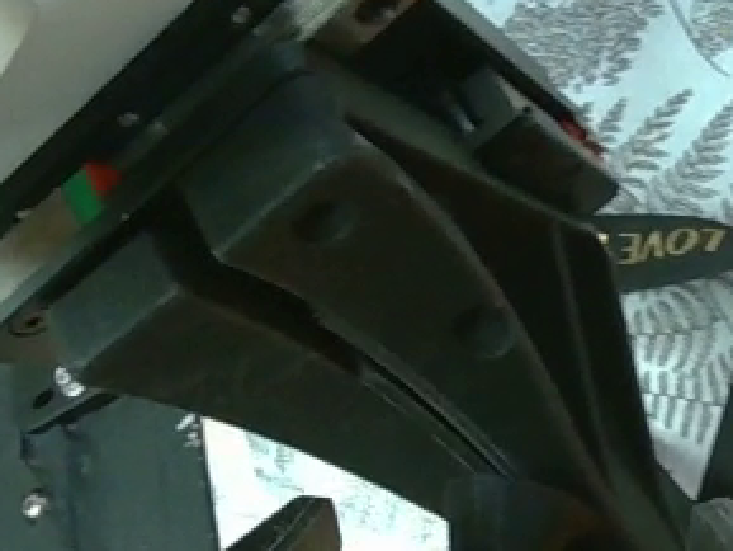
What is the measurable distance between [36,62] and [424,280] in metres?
0.053

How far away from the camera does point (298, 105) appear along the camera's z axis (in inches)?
5.21

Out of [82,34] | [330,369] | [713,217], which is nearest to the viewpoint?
[82,34]

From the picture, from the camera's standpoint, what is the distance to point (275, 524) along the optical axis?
129 millimetres

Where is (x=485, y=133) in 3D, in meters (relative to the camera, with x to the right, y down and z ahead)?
(0.019, -0.022, 0.170)

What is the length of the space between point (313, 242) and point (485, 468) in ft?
0.170

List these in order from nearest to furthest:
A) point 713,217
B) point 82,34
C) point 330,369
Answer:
point 82,34, point 330,369, point 713,217

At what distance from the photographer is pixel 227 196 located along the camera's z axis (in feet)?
0.440

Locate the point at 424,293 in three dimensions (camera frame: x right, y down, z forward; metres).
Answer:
(0.008, 0.003, 0.148)

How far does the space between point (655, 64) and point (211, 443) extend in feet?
0.641

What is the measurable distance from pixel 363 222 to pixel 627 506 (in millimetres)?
75

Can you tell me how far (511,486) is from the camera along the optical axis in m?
0.157

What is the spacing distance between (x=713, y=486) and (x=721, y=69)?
0.128 m

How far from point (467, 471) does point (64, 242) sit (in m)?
0.068

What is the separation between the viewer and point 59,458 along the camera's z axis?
0.425 m

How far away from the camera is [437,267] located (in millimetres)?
145

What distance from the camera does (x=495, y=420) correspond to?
0.162 metres

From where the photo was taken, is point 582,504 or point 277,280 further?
point 582,504

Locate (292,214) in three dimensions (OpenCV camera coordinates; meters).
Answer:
(-0.008, -0.007, 0.132)

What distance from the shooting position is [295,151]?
0.429ft

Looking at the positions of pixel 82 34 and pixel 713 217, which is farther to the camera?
pixel 713 217

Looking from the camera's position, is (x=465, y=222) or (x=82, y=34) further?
(x=465, y=222)

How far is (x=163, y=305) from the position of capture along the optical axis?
13.8 cm
